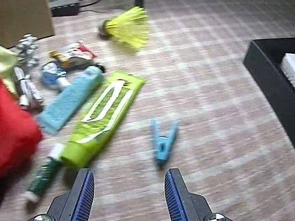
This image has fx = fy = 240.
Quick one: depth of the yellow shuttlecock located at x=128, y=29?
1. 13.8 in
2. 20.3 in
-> 1.
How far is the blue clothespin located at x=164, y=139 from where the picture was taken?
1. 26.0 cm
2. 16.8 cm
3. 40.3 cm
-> 1.
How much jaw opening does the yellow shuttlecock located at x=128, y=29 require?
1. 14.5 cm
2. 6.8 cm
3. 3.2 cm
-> 2.
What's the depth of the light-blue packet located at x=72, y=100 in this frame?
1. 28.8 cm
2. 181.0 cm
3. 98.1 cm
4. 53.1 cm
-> 1.
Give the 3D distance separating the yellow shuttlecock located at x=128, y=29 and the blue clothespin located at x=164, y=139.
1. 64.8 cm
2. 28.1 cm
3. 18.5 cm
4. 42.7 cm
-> 3.
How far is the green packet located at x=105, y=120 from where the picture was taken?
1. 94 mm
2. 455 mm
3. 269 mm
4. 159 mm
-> 3.
